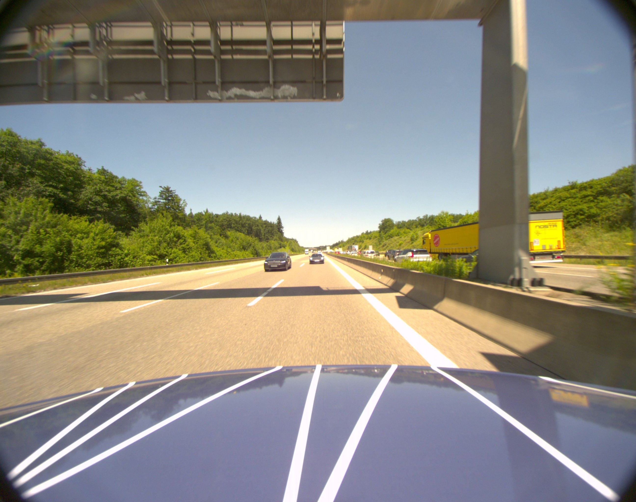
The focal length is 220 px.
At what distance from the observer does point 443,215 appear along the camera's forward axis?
189ft

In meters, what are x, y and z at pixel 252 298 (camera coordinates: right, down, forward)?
(-2.50, 1.68, 8.30)

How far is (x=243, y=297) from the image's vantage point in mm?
8453

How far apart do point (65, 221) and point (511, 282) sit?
88.1ft

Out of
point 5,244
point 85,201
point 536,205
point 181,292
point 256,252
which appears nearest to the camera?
point 181,292

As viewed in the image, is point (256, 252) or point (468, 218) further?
point (256, 252)

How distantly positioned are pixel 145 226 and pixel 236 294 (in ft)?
91.9

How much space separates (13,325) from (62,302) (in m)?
3.64

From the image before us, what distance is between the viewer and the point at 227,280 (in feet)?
46.8

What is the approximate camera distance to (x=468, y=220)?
45486 millimetres

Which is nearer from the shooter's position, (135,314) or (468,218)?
(135,314)

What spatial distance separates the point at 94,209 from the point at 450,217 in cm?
7691

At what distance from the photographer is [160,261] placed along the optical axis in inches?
1009

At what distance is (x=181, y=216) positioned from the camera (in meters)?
76.3

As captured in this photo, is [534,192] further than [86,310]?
Yes

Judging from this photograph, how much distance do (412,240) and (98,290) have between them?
63.9 m

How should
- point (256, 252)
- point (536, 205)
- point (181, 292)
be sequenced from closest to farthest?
1. point (181, 292)
2. point (536, 205)
3. point (256, 252)

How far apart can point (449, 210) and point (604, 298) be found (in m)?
58.7

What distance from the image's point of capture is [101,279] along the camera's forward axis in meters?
14.7

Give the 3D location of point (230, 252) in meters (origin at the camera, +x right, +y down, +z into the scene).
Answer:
(-17.45, -0.21, 43.88)

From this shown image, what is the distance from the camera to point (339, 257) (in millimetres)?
34014

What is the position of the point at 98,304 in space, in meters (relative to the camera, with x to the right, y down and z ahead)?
(-8.04, 1.87, 8.15)

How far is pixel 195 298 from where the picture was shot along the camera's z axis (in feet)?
28.3
